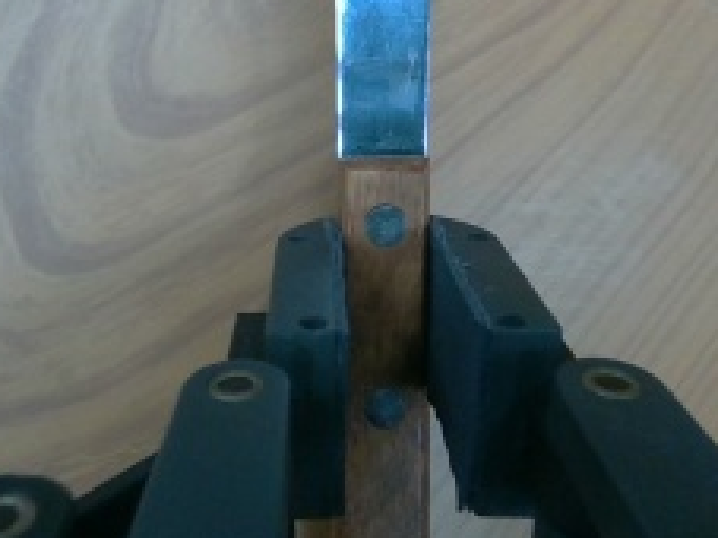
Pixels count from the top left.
- distance camera the spot at (381,469)
Use a full sentence.
- As far as I can tell, the spot at (381,469) is 9.7 cm from the camera.
- Checking: how far is the spot at (368,314) from my camera right now? Tell me briefly.
- The spot at (368,314) sits 9.5 cm from the camera.
- The spot at (384,197) and the spot at (368,314): distance? Use a full sentence.
- The actual distance between the spot at (384,197) and the spot at (368,314) is close to 1.6 cm.
- At what distance from the camera does the spot at (153,441) appear? Use a full sentence.
- In this image, the depth of the spot at (153,441) is roughly 11.3 cm.
- Looking at this photo, what's the depth of the spot at (77,58)? Use a full sentence.
- Looking through the camera, the spot at (77,58) is about 10.6 cm away.
- Need depth of the spot at (292,191) from the camera. Use a full sentence.
- The z-distance from the camera to the spot at (292,191) is 11.7 cm.
- Estimate the distance between the camera and the spot at (118,371). Use a full sentence.
- Looking through the camera, the spot at (118,371) is about 11.1 cm away.
